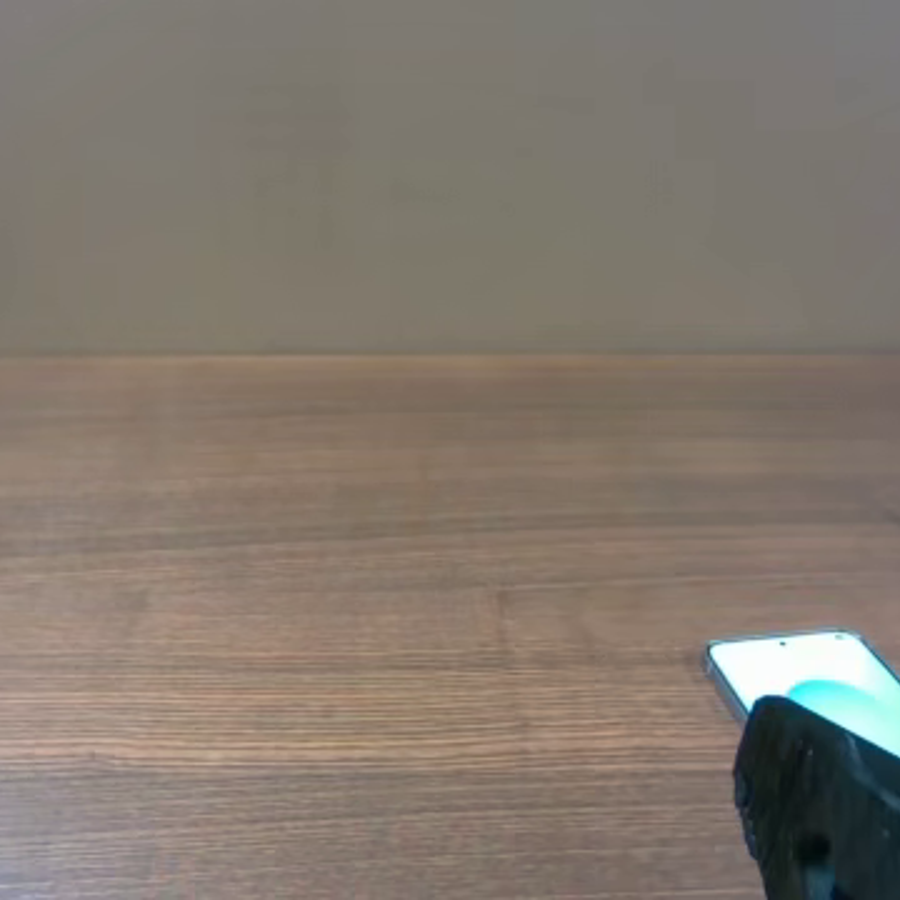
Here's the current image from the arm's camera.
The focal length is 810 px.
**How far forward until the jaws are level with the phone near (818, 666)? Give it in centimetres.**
19.0 cm.

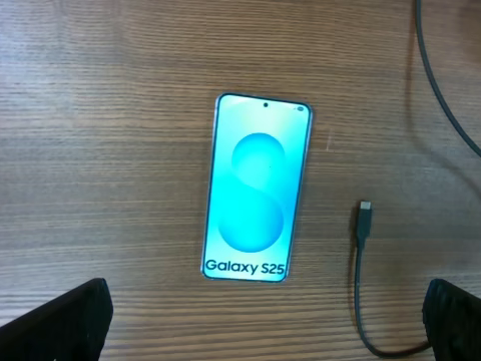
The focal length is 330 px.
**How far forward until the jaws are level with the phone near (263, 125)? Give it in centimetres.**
16.4 cm.

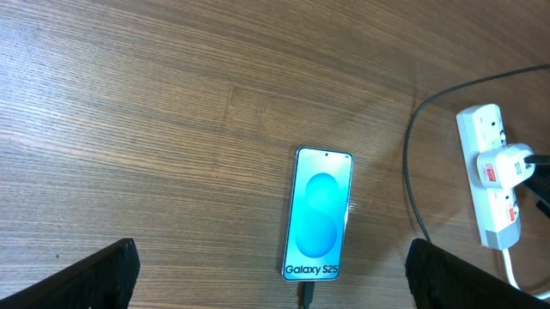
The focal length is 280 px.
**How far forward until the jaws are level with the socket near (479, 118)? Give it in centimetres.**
28.2 cm.

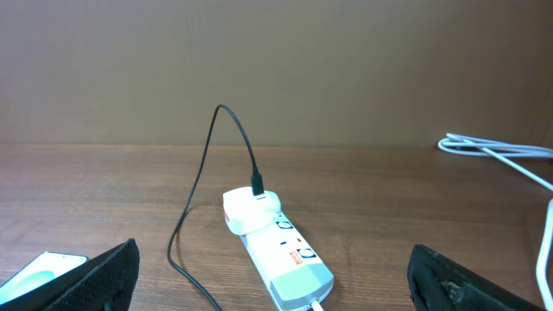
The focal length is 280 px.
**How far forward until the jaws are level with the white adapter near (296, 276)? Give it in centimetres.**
13.6 cm.

